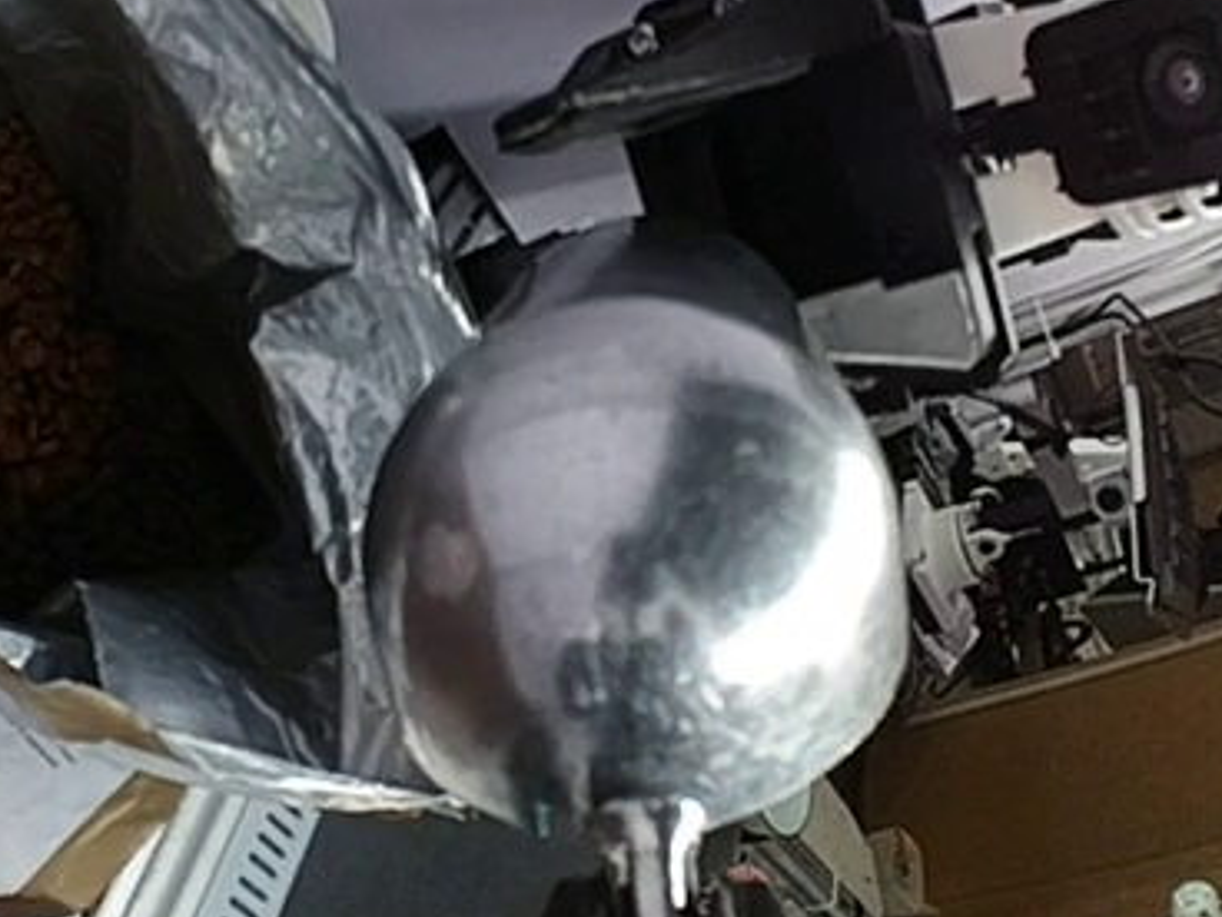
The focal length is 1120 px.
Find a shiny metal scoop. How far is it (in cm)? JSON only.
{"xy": [639, 609], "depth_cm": 9.1}
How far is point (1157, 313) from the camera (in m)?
0.74
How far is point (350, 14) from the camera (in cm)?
72.8
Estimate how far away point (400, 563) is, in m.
0.10
